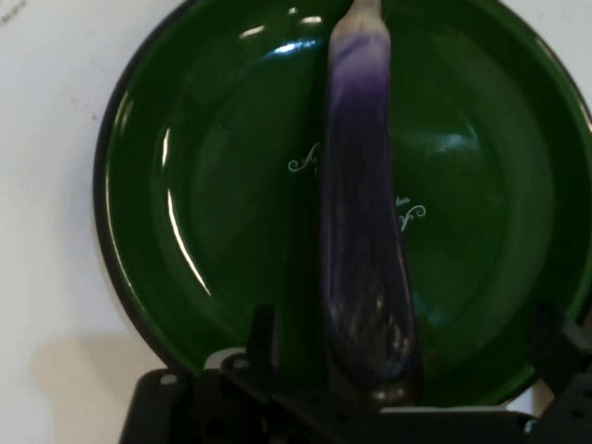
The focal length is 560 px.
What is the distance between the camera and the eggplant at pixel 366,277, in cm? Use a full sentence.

In camera coordinates, the eggplant at pixel 366,277 has a depth of 22 cm.

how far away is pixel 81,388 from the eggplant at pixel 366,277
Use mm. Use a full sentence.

The estimated distance from pixel 81,388 to the eggplant at pixel 366,277 is 135 mm.

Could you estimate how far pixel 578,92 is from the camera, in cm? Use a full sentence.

The camera is separated from pixel 578,92 by 26 cm.

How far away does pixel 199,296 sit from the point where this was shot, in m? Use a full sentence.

The camera is separated from pixel 199,296 by 0.25 m.

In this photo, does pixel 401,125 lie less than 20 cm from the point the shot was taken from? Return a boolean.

False

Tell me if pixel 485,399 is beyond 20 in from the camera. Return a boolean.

False

